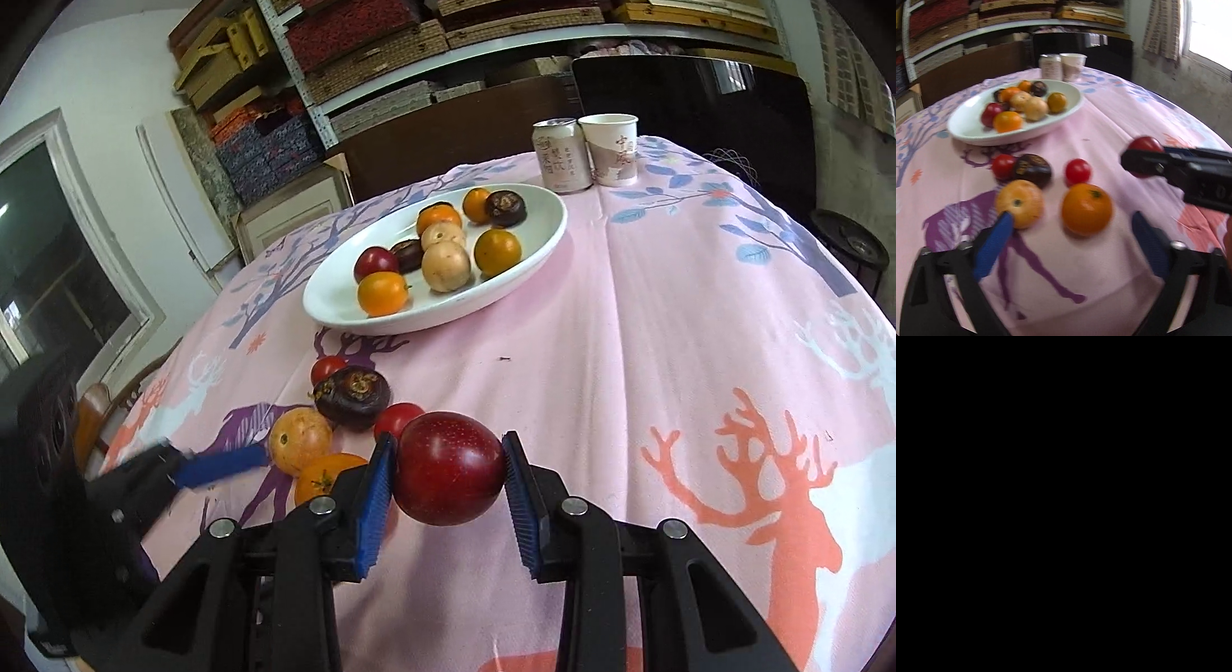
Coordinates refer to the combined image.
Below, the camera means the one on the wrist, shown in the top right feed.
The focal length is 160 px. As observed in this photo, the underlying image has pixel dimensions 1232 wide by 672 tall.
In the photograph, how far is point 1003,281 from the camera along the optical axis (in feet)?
0.33

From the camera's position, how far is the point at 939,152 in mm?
218

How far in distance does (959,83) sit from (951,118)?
36.60 inches

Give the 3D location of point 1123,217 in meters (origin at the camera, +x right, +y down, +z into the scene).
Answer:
(0.058, 0.048, 0.143)

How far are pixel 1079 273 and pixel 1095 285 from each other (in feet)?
0.06

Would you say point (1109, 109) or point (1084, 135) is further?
point (1109, 109)

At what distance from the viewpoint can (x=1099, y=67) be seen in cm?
113.8

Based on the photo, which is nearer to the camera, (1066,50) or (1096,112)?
(1096,112)

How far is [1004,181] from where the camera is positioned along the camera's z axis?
177mm

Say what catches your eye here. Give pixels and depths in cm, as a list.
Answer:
- bright orange (1086, 209): 11.3 cm
- pale yellow-orange fruit (1020, 206): 12.4 cm
- small red tomato (1003, 165): 16.4 cm
- dark brown mangosteen-like fruit (1033, 169): 15.5 cm

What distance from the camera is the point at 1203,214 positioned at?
129 millimetres

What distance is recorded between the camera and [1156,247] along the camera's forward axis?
0.07 meters

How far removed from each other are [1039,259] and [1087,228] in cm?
5.1

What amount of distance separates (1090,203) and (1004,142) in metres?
0.14

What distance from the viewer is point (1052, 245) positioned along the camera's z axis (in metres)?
0.13

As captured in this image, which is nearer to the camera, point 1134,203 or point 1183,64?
point 1134,203

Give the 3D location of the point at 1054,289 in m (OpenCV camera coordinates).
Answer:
(-0.009, 0.096, 0.100)

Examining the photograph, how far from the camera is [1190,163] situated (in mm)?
63
